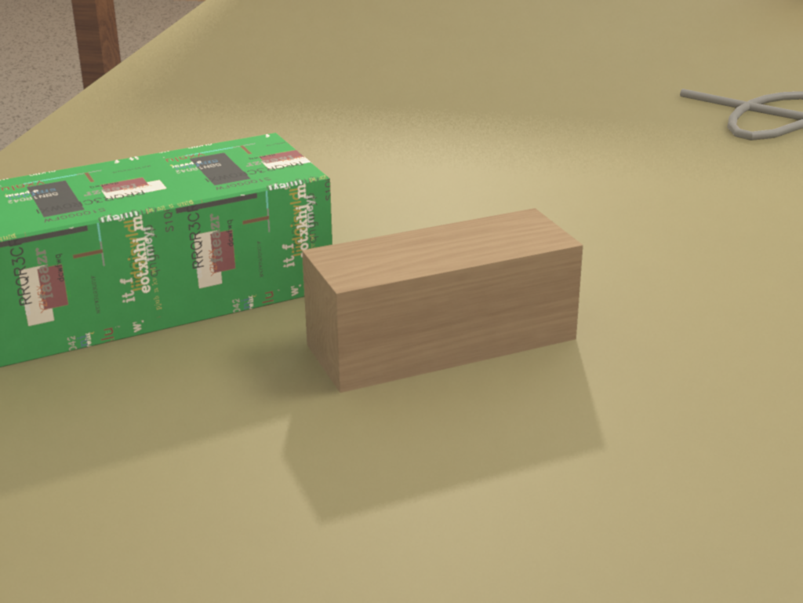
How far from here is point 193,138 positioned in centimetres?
53.0

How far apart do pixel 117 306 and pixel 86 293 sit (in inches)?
0.43

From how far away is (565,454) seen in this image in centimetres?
31.5

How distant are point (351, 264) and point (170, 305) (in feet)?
0.219

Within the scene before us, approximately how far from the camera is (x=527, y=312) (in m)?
0.357

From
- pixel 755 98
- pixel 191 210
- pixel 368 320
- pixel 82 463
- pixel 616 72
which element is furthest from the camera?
pixel 616 72

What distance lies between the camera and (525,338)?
36.1cm

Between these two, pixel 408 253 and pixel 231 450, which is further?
pixel 408 253

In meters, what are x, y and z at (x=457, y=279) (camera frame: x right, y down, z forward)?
(0.016, -0.006, 0.341)

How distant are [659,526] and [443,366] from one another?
0.090m

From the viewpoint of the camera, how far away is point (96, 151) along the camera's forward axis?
1.696 feet

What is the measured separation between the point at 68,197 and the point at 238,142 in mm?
67

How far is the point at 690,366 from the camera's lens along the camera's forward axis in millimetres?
355

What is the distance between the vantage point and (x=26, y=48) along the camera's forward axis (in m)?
3.034

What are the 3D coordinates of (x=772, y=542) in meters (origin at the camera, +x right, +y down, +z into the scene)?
(0.089, 0.058, 0.283)

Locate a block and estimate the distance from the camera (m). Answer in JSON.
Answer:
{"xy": [440, 297], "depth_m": 0.342}

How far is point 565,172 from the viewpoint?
0.492 metres

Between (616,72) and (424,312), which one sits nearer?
(424,312)
